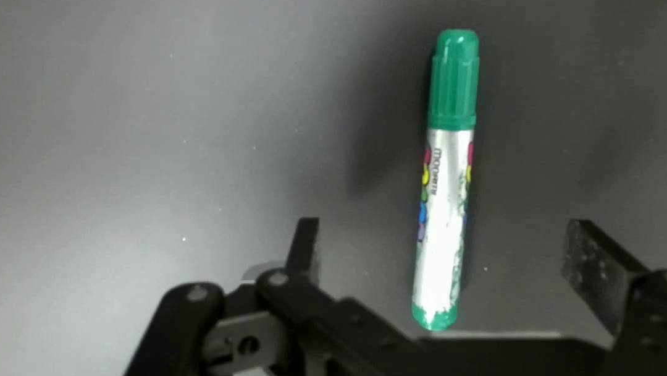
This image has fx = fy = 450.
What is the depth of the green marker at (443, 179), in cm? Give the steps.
Real size ≈ 1.8 cm
Edges: (422, 178), (470, 182)
Size in the image = √((470 - 422)² + (182 - 178)²) = 48 px
Distance from the camera = focal length · real size / size in the image = 450 · 1.8 / 48 = 16.9 cm
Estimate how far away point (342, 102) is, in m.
0.173
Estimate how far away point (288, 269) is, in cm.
12.2
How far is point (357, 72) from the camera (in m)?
0.170
